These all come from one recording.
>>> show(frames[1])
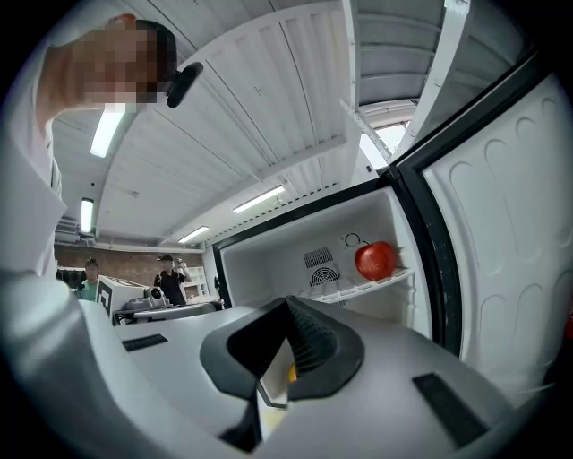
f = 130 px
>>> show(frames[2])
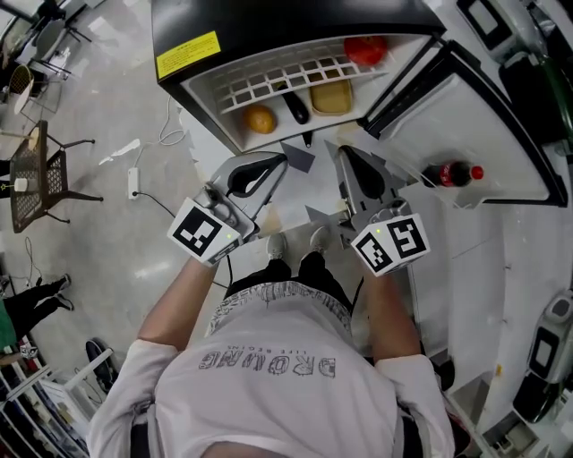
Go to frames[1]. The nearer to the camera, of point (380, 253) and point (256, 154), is point (380, 253).
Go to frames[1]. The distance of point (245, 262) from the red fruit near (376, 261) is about 29.5 cm.
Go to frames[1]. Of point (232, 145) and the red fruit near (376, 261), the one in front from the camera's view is the red fruit near (376, 261).
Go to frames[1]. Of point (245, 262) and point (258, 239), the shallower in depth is point (258, 239).
